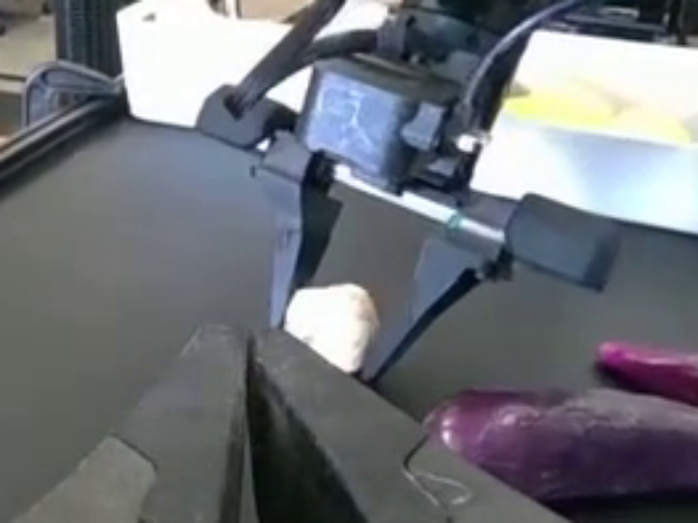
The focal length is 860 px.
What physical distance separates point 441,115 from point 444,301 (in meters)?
0.09

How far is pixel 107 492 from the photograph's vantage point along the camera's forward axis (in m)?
0.06

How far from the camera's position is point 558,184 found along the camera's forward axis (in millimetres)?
589

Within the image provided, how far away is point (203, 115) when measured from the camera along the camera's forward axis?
1.309ft

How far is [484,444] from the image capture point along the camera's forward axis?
318 mm

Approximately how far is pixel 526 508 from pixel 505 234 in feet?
0.96

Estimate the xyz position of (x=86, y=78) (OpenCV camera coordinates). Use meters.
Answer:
(-0.210, -0.147, 0.660)

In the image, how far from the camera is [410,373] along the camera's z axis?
1.394ft

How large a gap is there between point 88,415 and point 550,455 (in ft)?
0.61

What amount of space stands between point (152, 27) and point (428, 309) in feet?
1.21

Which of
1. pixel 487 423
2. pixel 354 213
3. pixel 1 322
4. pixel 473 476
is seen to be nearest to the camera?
pixel 473 476

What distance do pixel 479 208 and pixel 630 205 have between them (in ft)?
0.79

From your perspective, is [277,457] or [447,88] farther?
[447,88]

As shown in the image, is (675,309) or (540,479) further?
(675,309)

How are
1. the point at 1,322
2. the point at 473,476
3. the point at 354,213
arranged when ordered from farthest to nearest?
1. the point at 354,213
2. the point at 1,322
3. the point at 473,476

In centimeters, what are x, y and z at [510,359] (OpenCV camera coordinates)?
(7.5, 4.7, 44.3)

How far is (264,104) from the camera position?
0.39m

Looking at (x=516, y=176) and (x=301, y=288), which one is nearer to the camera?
(x=301, y=288)

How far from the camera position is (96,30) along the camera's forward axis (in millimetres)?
1659

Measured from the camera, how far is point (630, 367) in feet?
1.36

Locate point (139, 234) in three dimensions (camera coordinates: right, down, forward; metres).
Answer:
(-0.128, -0.016, 0.513)

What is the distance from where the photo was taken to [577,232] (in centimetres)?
34.7

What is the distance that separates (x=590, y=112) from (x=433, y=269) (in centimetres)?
32.4
